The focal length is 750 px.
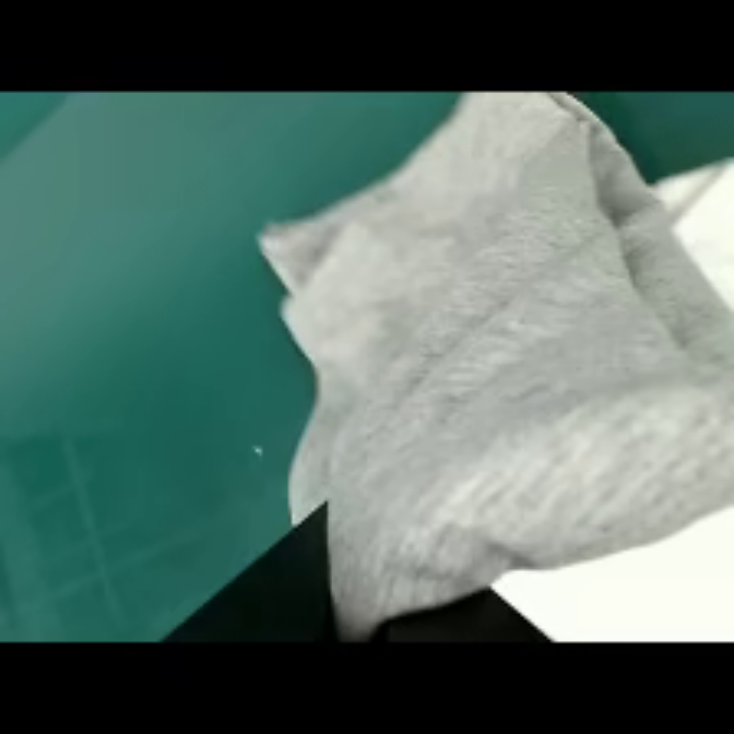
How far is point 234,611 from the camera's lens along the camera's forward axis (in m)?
0.113

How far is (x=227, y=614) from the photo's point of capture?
0.112 metres
